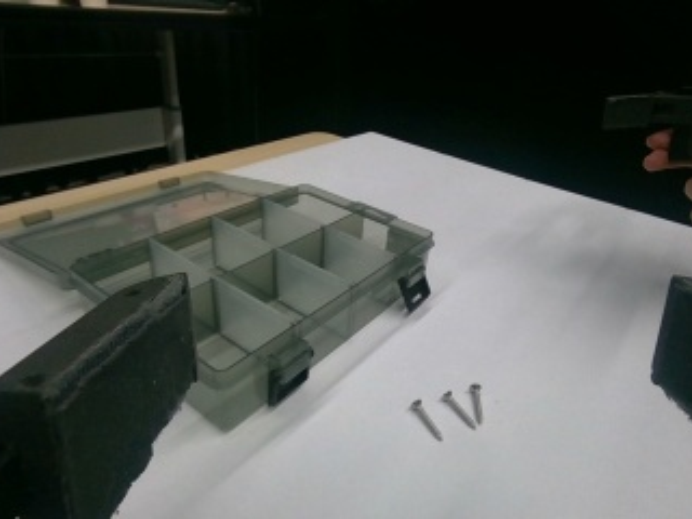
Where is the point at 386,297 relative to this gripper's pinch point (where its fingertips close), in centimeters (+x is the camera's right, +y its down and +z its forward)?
(0.9, 1.8, 20.4)

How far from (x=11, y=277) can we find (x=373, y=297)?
0.240 meters

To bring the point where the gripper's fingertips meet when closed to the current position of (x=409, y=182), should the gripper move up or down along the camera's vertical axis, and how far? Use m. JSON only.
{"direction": "up", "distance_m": 0.097}

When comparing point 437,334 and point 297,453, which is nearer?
point 297,453

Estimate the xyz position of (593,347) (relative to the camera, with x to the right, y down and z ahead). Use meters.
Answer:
(0.171, 0.061, 0.311)

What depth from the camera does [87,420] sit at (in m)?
0.057

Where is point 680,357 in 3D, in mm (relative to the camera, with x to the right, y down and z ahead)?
(61, 18, 80)

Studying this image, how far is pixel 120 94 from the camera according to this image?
6.407ft

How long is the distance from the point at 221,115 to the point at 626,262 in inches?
85.27

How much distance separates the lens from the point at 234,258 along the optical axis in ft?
1.117

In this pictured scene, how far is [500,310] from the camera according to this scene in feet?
1.119

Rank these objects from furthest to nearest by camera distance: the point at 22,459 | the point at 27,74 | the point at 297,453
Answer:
the point at 27,74
the point at 297,453
the point at 22,459

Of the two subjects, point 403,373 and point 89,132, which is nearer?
point 403,373

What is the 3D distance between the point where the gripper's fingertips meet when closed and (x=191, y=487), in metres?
0.158

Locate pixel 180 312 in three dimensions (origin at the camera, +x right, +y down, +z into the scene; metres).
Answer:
(-0.025, 0.008, 0.075)

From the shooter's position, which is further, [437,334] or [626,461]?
[437,334]

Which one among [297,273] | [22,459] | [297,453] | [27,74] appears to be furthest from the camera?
[27,74]

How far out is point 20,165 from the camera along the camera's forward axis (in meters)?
1.754

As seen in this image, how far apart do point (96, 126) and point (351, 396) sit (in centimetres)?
197.0

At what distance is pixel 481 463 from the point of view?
227 mm

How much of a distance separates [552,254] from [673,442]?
0.690ft

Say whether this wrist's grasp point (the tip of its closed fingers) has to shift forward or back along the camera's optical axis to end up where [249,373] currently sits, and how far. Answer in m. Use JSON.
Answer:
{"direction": "forward", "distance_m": 0.112}

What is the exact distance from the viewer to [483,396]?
0.265 metres

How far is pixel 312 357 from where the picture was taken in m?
0.270

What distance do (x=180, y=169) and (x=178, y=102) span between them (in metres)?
1.562

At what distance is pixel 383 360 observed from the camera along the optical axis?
0.936 feet

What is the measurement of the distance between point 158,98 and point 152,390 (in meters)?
2.234
